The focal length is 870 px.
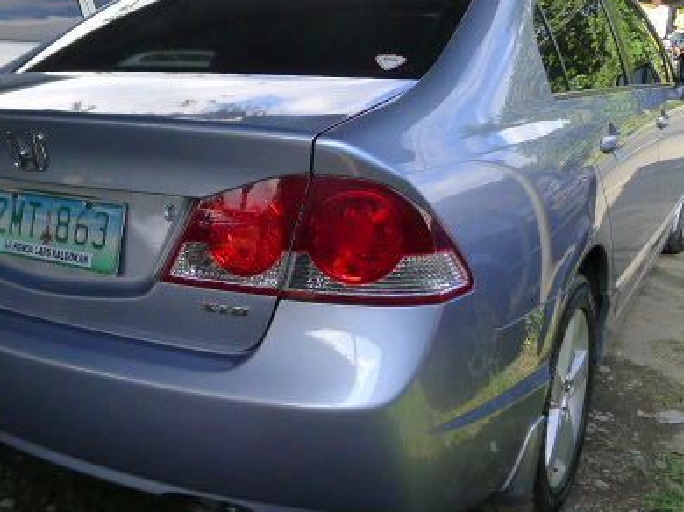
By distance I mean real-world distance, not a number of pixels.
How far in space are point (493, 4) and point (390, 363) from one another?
106cm

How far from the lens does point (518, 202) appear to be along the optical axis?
6.15ft

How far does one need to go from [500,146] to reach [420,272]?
0.46m

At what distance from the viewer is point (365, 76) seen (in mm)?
1947

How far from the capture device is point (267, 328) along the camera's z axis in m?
1.61

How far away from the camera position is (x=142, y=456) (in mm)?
1735

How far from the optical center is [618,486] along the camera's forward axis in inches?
102

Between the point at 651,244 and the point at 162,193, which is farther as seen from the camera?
the point at 651,244

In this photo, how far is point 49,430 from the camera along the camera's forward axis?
1.84 metres

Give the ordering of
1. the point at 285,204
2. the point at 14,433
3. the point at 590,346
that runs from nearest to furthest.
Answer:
the point at 285,204 < the point at 14,433 < the point at 590,346

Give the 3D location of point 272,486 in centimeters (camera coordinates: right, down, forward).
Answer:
(-13, 44, 166)

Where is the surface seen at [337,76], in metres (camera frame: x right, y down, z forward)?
(-0.01, -0.41, 1.97)

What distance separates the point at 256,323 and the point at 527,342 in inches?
24.8

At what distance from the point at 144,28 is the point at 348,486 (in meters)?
1.61

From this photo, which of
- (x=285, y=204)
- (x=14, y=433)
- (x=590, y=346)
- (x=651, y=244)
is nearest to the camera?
(x=285, y=204)

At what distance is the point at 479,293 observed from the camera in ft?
5.50

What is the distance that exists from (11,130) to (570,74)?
5.09 feet

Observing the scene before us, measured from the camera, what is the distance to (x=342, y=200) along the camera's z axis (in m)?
1.58

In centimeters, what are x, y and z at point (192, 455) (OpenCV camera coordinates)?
(-29, 39, 167)

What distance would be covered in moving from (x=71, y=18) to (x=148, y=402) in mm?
3840

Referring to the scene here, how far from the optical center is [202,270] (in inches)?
65.1

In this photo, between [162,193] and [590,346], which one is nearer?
[162,193]

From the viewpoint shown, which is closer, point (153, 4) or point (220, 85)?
point (220, 85)
